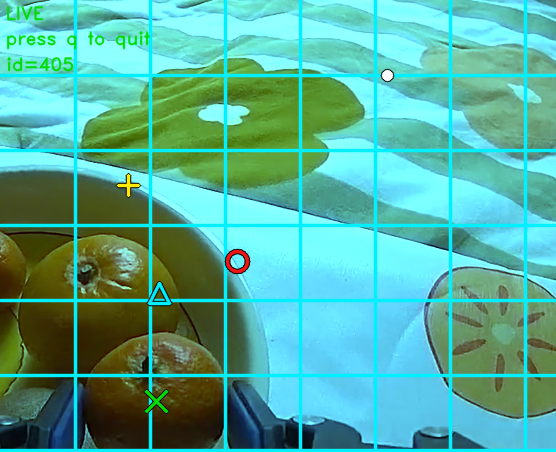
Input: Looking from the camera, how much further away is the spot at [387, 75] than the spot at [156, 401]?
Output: About 23.3 inches further away.
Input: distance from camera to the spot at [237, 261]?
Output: It's about 10.4 inches away.
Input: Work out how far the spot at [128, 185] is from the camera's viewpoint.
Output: Around 9.4 inches.
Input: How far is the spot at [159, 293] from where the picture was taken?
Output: Close to 7.8 inches.
